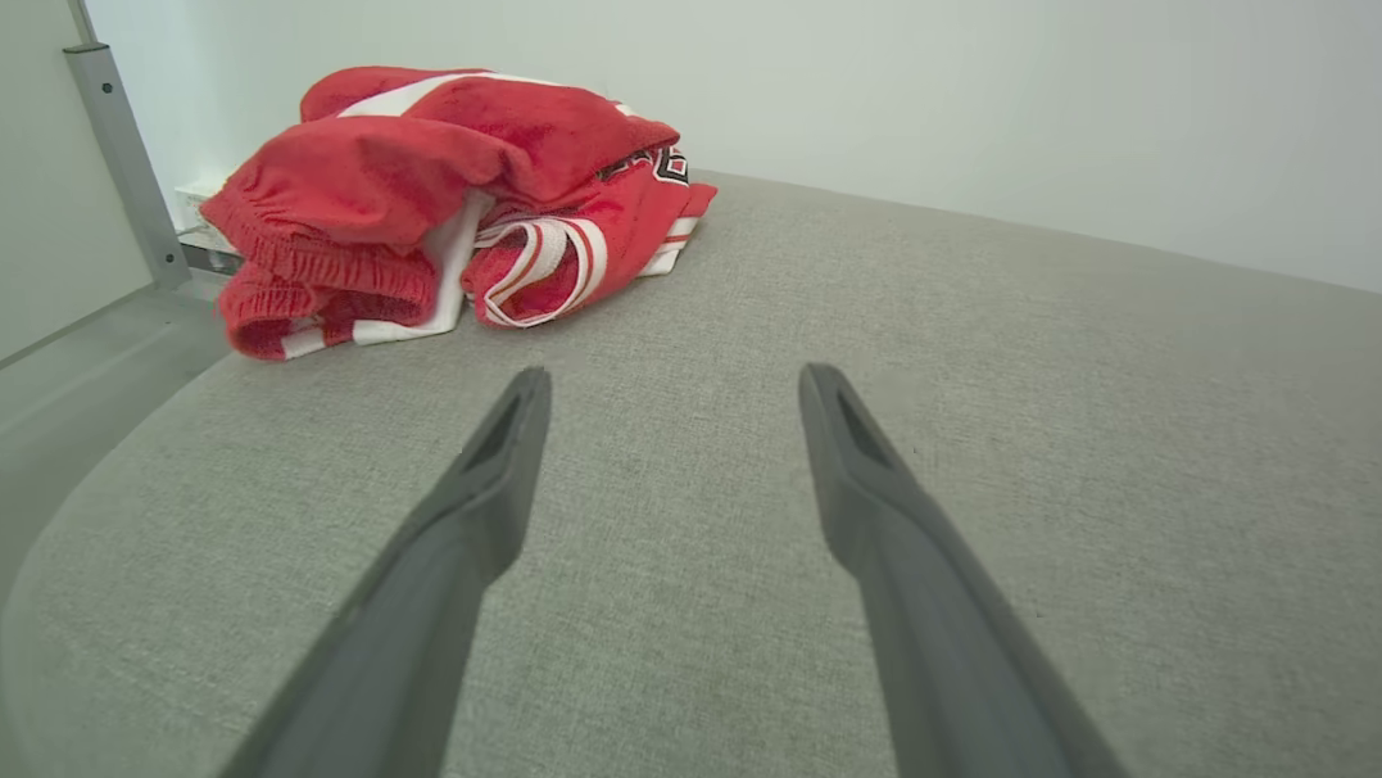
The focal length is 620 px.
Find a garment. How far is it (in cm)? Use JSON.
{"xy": [350, 207], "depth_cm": 25.5}
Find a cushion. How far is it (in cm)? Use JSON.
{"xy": [1188, 428], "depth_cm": 26.8}
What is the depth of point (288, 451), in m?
0.252
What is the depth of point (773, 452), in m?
0.254
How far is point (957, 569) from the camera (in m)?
0.069
